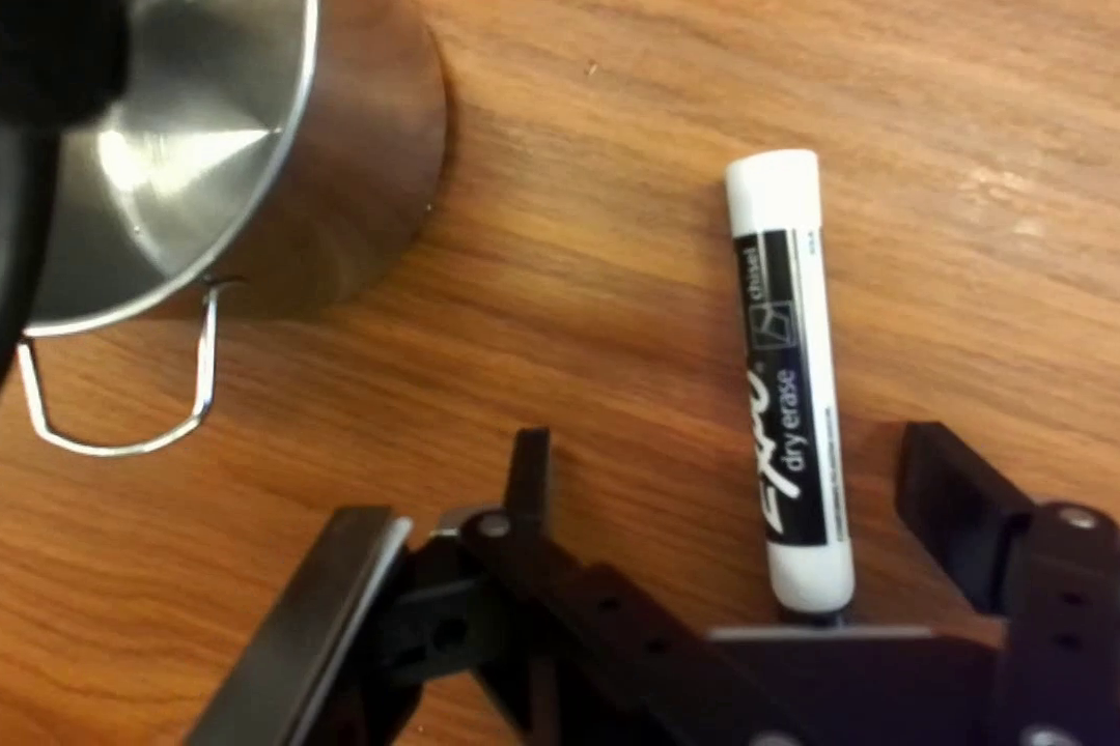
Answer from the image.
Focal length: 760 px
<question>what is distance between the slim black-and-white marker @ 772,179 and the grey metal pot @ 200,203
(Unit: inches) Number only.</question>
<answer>5.5</answer>
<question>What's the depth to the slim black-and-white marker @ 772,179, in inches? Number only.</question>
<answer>6.1</answer>
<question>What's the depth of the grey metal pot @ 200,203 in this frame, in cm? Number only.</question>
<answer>19.0</answer>
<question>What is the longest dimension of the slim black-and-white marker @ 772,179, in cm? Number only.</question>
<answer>9.8</answer>
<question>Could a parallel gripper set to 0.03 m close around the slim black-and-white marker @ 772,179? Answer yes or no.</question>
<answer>yes</answer>
